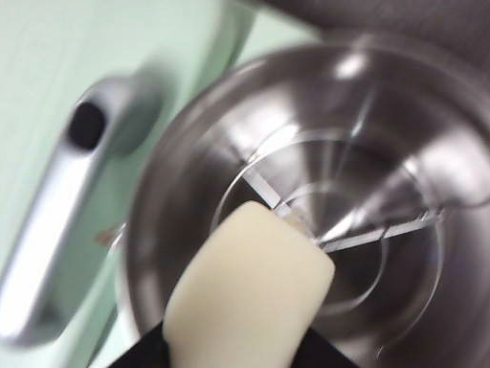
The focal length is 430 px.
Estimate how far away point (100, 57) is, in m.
0.218
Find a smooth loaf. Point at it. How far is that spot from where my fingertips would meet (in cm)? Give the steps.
Where the fingertips would meet: at (232, 332), depth ≈ 12.3 cm
Smooth loaf: at (245, 302), depth ≈ 10.5 cm
Forward = object depth − fingertip depth = 10.5 − 12.3 = -1.8 cm
Right of the fingertips ≈ 0.3 cm
Down from the fingertips ≈ -1.2 cm
Straight-line distance = √(forward² + right² + down²) = √((-1.8)² + 0.3² + (-1.2)²) = 2.2 cm
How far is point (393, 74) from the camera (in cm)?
16.8
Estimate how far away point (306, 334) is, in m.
0.108
